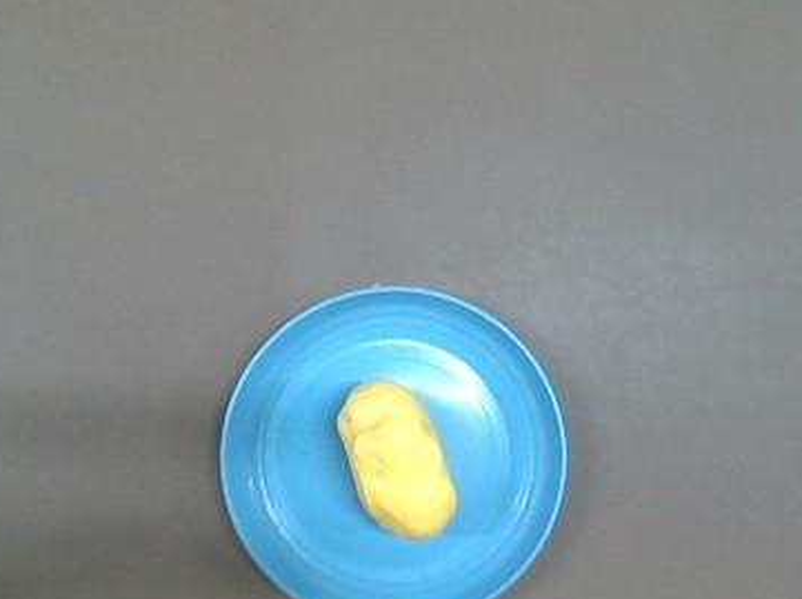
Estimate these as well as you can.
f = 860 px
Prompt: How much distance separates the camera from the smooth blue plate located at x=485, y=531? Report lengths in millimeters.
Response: 511mm

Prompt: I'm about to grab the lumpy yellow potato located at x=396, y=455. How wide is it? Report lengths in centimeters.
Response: 4.9cm

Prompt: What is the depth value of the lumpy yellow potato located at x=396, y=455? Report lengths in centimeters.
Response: 45.7cm

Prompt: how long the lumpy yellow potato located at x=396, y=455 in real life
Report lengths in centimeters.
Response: 8.9cm

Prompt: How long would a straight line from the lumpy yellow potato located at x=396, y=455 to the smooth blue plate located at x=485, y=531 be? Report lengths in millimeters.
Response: 88mm

